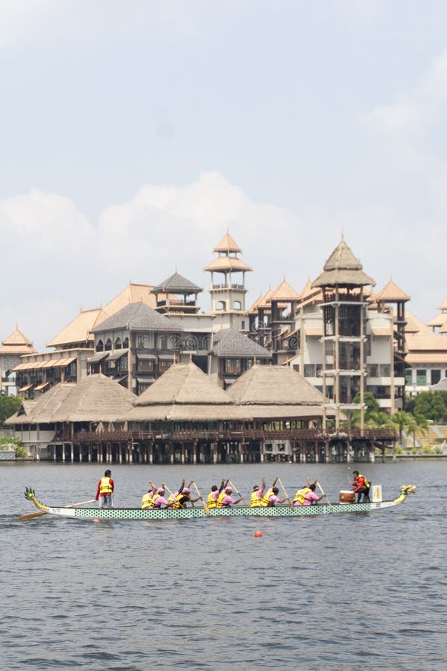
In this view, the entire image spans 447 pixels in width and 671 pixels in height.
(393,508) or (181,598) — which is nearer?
(181,598)

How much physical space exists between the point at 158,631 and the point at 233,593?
587cm

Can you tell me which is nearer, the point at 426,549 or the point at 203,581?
the point at 203,581

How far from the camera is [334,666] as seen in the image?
29.8 metres

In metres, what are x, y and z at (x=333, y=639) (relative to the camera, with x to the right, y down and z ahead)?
(2.73, 7.55, 32.47)

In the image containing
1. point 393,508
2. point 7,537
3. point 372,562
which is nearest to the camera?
point 372,562

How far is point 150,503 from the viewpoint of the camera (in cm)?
5669

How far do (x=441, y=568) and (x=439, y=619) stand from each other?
9963 mm

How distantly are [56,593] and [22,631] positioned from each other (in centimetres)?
591

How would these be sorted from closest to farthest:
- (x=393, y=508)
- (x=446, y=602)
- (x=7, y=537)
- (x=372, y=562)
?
(x=446, y=602)
(x=372, y=562)
(x=7, y=537)
(x=393, y=508)

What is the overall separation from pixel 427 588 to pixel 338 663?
34.3 feet

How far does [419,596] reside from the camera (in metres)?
38.3

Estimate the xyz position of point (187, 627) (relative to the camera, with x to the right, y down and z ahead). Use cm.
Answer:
(-94, 758, 3391)

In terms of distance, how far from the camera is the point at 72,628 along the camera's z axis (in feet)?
110

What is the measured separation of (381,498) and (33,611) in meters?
28.0

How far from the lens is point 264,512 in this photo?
57750 mm

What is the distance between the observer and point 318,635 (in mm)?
32844

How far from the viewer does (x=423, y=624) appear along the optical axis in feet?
112

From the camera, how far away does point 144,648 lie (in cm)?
3141

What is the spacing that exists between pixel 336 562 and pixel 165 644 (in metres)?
14.9

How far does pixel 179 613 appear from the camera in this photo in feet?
117

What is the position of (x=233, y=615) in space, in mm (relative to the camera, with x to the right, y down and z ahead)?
(273, 7589, 35406)
